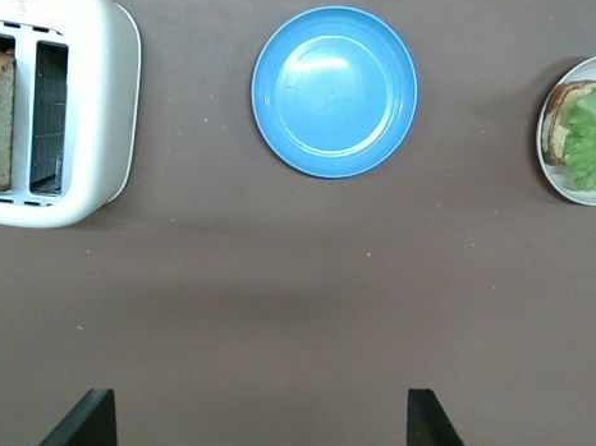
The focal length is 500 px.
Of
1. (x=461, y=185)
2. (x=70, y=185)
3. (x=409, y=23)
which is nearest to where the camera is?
(x=70, y=185)

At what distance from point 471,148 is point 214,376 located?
0.456 metres

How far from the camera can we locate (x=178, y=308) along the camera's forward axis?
2.092ft

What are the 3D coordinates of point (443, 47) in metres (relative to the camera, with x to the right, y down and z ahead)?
(0.181, -0.219, 0.612)

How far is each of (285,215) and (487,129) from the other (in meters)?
0.288

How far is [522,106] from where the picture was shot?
64.6cm

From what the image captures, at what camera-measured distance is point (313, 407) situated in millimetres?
701

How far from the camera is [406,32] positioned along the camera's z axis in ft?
1.971

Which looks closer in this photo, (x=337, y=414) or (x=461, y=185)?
(x=461, y=185)

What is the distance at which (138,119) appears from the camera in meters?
0.577

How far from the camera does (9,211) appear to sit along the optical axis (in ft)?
1.388

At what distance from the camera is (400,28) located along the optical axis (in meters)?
0.599

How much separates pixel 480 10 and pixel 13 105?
1.747 feet

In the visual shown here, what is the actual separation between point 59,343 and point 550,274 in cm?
67.4

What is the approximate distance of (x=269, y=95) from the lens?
581 mm

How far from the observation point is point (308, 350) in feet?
2.231

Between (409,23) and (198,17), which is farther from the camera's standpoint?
(409,23)

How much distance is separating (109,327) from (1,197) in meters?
0.261

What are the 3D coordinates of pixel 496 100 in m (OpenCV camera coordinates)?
(0.258, -0.160, 0.639)

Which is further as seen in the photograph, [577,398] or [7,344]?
[577,398]

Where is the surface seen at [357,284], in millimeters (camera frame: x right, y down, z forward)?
(80, 82, 668)

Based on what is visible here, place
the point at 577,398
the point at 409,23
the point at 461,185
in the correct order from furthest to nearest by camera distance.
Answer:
the point at 577,398 → the point at 461,185 → the point at 409,23

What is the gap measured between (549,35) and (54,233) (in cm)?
66.7
